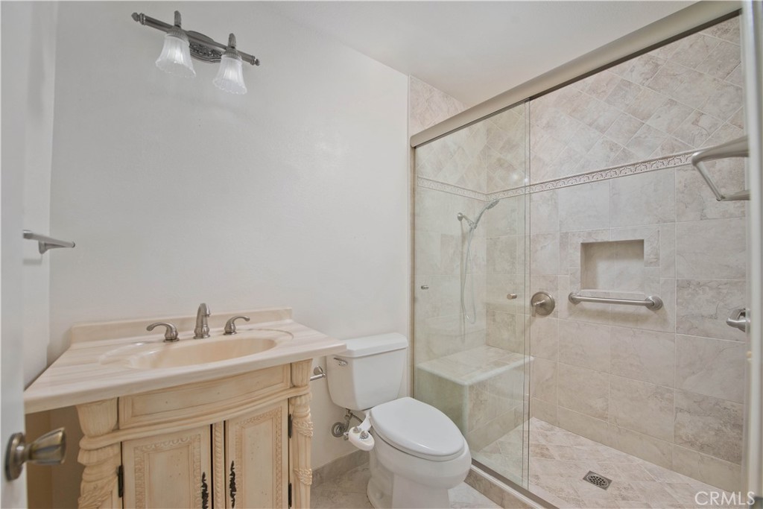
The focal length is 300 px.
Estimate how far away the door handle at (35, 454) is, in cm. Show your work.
Opposite edges: (5, 454), (65, 454)
Actual span ≈ 9.0 cm
Span in pixels = 65 - 5 = 60 px
Distance from the camera = focal length * actual span / span in pixels = 300 * 9.0 / 60 = 45.0 cm
